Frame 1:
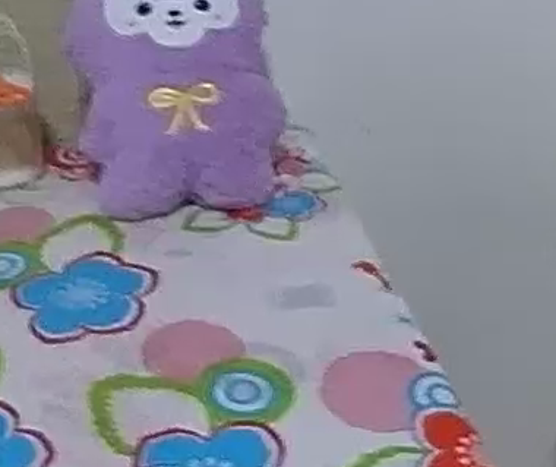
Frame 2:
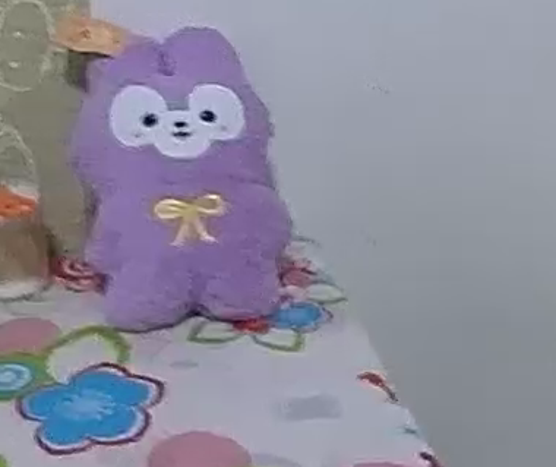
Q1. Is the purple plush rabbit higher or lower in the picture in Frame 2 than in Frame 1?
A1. Lower.

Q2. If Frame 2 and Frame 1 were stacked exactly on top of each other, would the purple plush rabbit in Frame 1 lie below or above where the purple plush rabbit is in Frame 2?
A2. Above.

